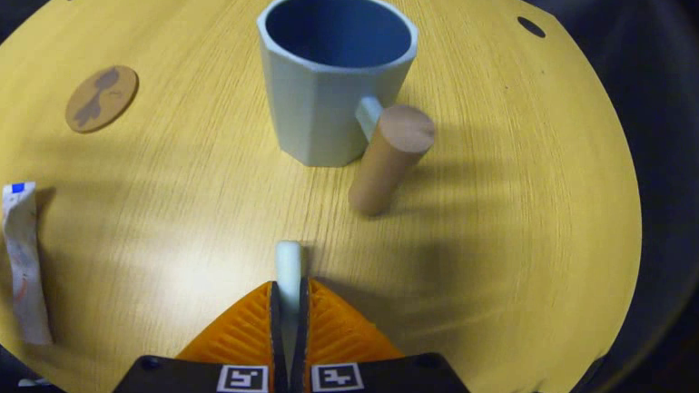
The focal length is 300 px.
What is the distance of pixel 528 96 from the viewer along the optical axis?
0.797 feet

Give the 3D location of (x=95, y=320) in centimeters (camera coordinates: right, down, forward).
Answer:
(-15.7, 10.3, 12.0)

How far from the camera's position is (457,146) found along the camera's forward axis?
0.204 metres

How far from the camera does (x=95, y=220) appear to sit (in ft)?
0.464

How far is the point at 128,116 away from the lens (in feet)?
0.558

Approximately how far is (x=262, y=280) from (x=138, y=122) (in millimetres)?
162

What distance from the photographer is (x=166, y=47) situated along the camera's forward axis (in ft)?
0.651

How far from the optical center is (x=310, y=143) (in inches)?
5.97

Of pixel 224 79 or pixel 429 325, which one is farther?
pixel 224 79

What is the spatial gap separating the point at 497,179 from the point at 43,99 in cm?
43.4

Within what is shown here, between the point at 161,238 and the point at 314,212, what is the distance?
97 millimetres

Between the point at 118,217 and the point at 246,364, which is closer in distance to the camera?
the point at 246,364

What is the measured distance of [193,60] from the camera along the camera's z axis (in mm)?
198

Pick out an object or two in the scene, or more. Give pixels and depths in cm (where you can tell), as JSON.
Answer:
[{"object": "pale toothbrush", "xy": [287, 263], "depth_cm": 14.1}, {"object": "pale blue cup", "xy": [329, 73], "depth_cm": 9.8}, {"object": "toothpaste tube", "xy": [23, 259]}, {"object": "wooden handle", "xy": [389, 155], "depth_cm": 9.9}]

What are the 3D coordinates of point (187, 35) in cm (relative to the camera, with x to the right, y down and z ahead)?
(-14.9, -17.5, 20.7)

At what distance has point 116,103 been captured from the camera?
0.168 m

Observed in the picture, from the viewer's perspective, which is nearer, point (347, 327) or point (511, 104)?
point (347, 327)
